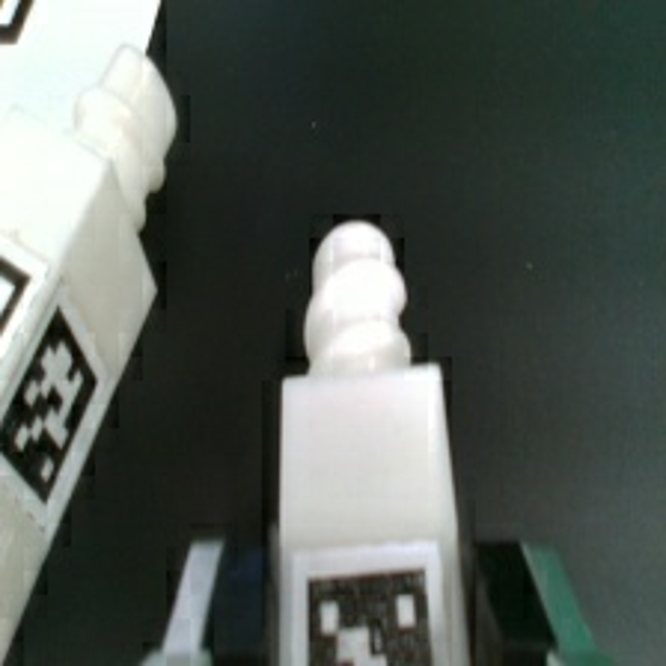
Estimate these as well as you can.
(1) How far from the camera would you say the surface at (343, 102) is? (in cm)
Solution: 16 centimetres, roughly.
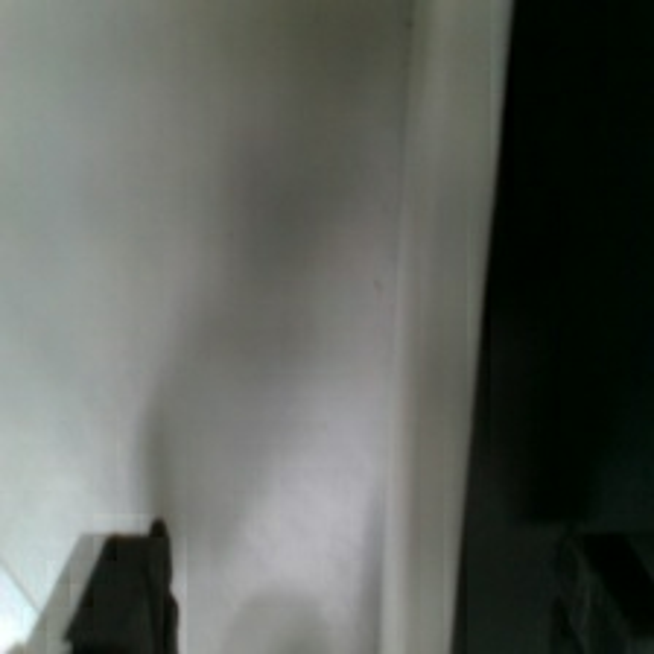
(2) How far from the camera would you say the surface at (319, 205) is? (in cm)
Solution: 8 centimetres, roughly.
